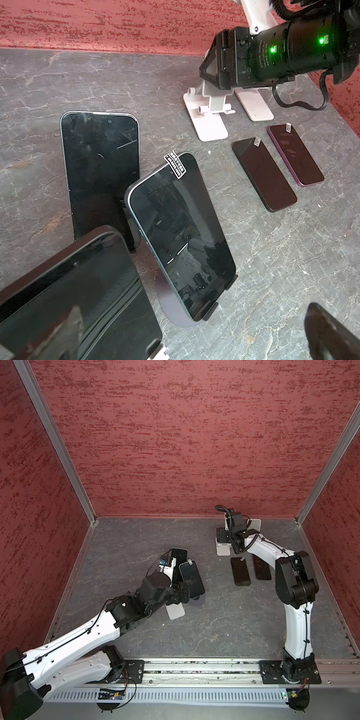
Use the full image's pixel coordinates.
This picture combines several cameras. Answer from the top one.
> how do i move the hand so it points straight at the flat phone at <98, 167>, left/right and up/down
Left: 9.3 cm / up: 0.4 cm.
> Determine how far the end effector tips are from the purple round stand at <170, 309>.
20.6 cm.
> Forward gap along the gripper's pointing direction between gripper tips and the flat phone at <98, 167>?
15.2 cm.
> Sideways, where's the dark phone at <263, 174> compared to the fingertips?
Right: 13.8 cm.
> fingertips to the dark phone at <263, 174>, forward component along the approach axis only?
33.0 cm.
